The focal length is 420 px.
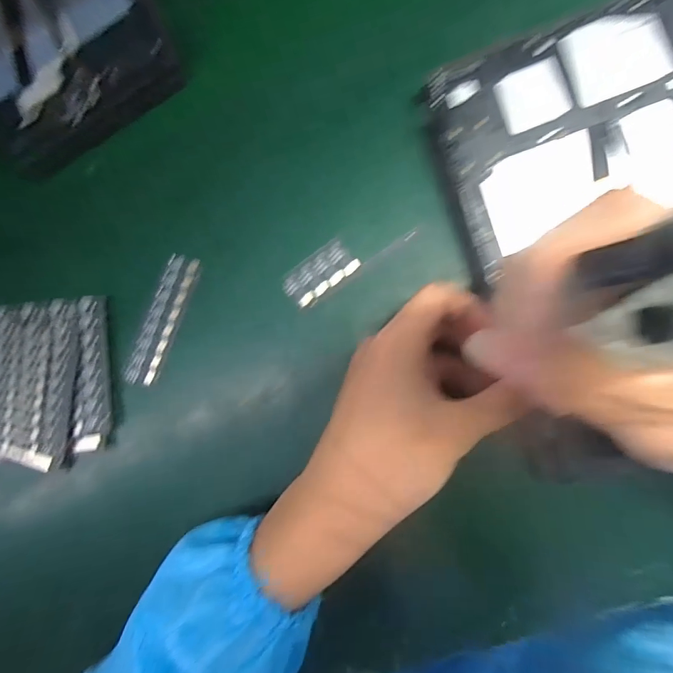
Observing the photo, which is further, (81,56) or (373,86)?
(373,86)

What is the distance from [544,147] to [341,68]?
285mm

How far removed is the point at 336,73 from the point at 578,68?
27.1cm

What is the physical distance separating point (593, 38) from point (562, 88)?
0.032 meters

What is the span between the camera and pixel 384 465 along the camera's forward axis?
20.3cm

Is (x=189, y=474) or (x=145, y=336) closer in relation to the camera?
(x=145, y=336)

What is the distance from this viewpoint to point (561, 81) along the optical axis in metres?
0.235

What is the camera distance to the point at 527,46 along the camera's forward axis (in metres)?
0.238

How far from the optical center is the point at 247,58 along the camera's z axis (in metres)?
0.376

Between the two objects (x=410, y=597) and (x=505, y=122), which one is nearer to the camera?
(x=505, y=122)

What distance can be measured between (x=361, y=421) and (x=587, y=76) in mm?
224

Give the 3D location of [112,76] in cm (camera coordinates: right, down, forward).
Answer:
(-15.7, -18.2, 28.7)

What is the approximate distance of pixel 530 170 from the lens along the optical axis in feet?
0.785

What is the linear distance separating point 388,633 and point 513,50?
1.200 ft

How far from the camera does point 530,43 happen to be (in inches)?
9.35

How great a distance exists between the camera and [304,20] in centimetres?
40.6

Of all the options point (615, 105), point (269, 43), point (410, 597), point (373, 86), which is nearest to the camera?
point (615, 105)

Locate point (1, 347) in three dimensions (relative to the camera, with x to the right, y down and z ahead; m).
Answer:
(-0.253, 0.008, 0.309)

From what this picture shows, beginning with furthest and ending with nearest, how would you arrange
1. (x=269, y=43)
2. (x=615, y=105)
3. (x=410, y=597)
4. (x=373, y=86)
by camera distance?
(x=373, y=86), (x=269, y=43), (x=410, y=597), (x=615, y=105)

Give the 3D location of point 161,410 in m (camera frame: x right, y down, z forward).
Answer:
(-0.148, 0.062, 0.351)

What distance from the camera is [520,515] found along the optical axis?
315mm

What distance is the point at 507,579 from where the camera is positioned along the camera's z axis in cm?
30.6

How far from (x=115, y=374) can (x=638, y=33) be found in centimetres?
38.3
